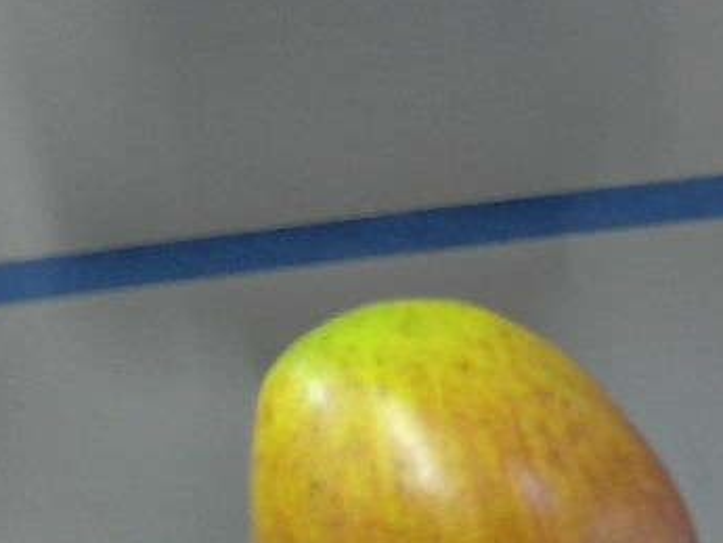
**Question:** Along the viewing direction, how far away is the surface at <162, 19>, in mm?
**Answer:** 227 mm.

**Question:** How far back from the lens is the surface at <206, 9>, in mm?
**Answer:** 227 mm.

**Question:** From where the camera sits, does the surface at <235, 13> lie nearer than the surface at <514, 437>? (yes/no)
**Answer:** No.

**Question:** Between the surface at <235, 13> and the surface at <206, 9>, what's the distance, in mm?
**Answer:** 7 mm.

